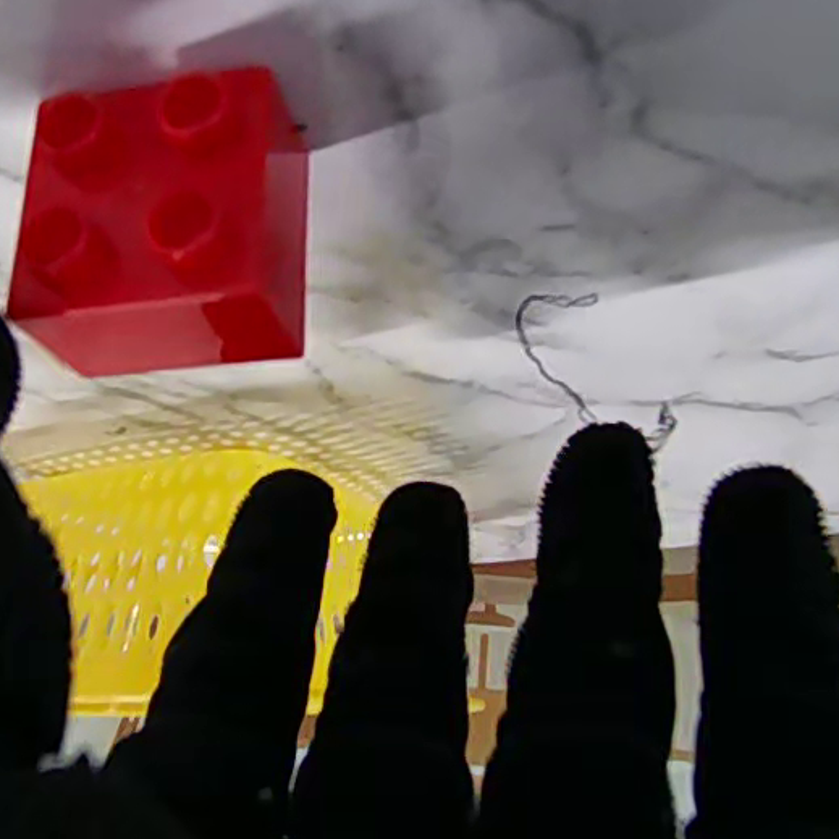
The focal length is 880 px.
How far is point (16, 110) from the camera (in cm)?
11.6
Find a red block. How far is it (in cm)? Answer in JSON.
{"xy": [155, 283], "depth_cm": 10.0}
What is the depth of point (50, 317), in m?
0.101
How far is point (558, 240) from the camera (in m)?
0.148
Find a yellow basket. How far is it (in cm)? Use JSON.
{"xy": [134, 514], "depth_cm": 23.3}
